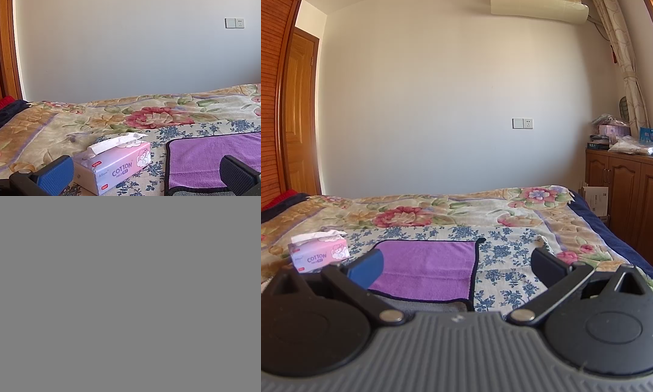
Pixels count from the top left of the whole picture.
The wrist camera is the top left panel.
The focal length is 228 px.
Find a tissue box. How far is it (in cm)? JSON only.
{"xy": [115, 168], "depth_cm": 40.3}
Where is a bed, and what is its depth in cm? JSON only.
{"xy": [54, 125], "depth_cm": 80.5}
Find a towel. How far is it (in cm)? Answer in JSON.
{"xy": [212, 157], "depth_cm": 48.9}
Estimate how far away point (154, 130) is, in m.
0.692
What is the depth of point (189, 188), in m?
0.351
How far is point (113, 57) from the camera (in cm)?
180.6
